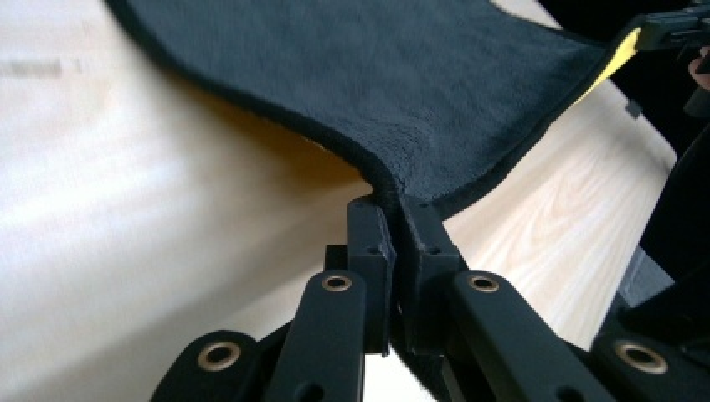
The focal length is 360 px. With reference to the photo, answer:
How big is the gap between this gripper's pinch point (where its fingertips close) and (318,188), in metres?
0.076

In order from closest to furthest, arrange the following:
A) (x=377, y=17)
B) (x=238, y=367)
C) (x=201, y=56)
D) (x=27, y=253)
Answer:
1. (x=238, y=367)
2. (x=27, y=253)
3. (x=201, y=56)
4. (x=377, y=17)

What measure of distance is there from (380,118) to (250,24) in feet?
0.314

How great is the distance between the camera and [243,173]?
0.549 ft

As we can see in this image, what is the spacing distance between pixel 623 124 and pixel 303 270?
1.475 feet

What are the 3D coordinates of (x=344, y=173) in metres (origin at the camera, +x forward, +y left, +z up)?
(0.194, 0.006, 0.015)

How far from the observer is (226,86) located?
0.570ft

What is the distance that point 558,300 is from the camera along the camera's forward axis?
8.86 inches

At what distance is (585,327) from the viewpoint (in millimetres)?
225

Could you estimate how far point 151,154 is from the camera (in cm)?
15.2

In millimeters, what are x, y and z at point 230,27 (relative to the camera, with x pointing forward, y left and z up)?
(207, 71, 99)

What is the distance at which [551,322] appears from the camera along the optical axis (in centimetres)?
21.3

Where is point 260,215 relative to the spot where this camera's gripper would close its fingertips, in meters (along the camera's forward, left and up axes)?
(0.048, 0.052, 0.001)

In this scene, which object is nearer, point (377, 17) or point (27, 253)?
point (27, 253)

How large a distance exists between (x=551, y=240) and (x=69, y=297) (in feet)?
0.872

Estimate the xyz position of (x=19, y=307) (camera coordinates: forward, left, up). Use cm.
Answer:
(11.1, 10.3, -3.2)

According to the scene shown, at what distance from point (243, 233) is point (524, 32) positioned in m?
0.364

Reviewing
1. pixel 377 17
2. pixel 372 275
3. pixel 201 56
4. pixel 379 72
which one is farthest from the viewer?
pixel 377 17

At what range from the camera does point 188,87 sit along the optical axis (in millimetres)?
174

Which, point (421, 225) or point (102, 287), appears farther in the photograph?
point (102, 287)

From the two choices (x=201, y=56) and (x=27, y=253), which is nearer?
(x=27, y=253)

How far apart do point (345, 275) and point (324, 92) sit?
158 millimetres

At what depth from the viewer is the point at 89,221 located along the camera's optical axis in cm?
13.0

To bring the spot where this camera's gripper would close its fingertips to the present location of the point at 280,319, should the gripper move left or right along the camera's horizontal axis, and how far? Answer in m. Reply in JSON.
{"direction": "left", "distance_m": 0.039}

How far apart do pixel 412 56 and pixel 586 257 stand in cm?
19.5

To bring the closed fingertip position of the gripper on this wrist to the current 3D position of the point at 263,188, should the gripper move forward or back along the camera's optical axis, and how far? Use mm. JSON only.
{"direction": "forward", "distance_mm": 55}

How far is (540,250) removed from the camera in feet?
0.789
